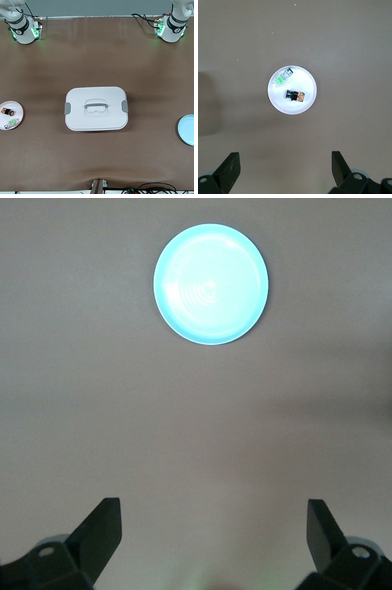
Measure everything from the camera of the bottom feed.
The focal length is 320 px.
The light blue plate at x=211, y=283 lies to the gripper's left.
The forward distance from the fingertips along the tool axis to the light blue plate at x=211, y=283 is 377mm.
